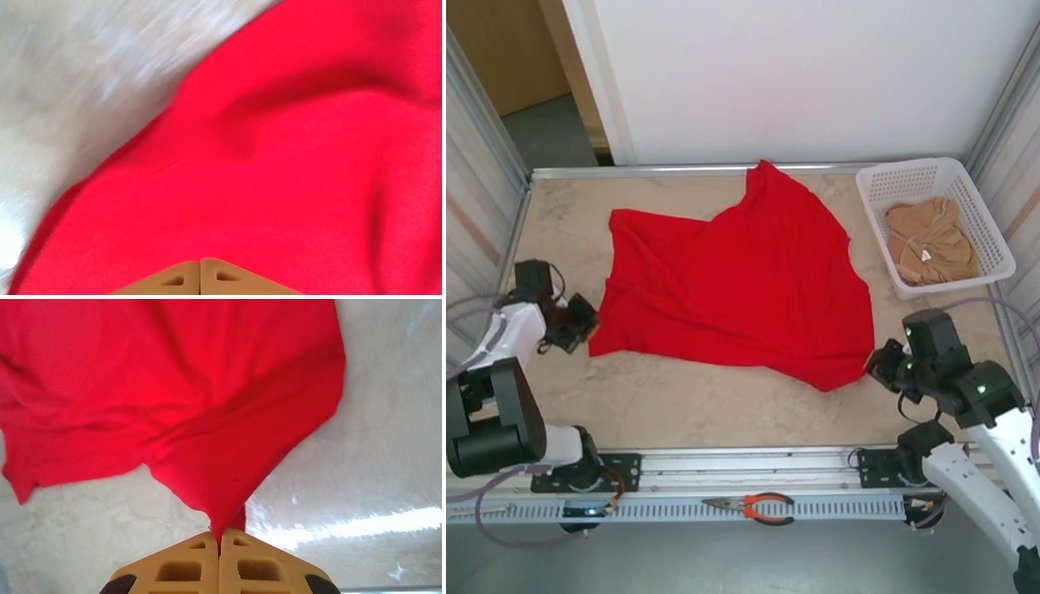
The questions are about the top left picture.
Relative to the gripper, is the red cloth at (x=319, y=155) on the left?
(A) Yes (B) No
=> (B)
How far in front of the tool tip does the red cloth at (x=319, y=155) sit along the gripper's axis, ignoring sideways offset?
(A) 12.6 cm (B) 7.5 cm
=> (B)
